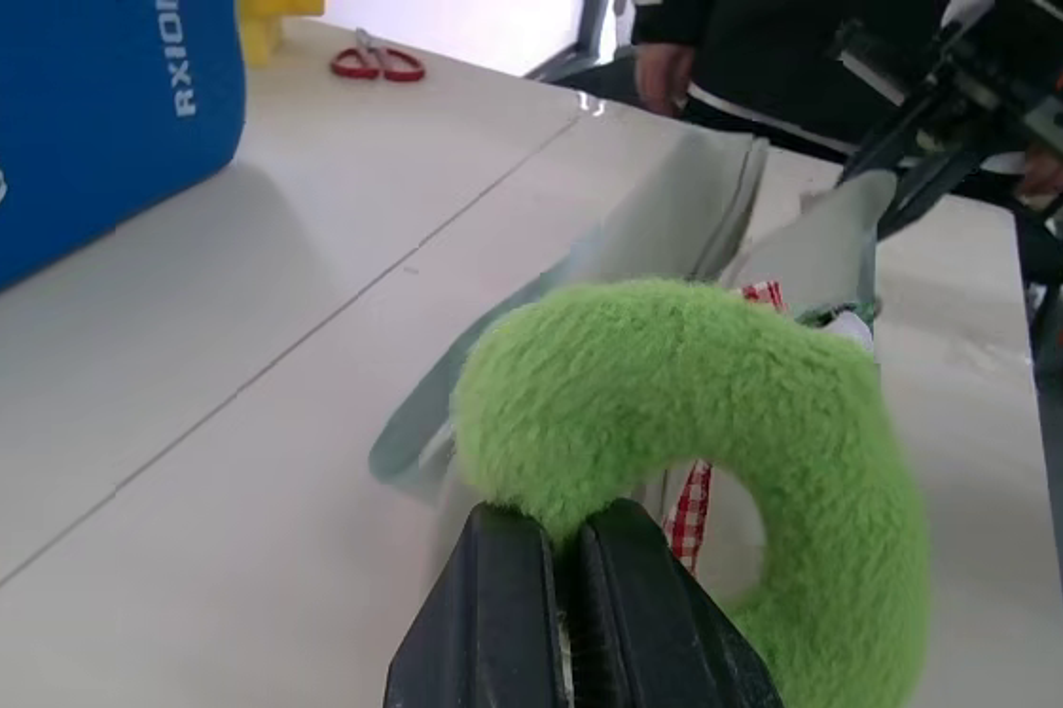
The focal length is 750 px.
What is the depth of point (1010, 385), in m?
0.448
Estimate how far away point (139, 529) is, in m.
0.293
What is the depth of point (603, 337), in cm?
8.2
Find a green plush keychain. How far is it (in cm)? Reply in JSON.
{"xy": [726, 457], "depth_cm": 8.7}
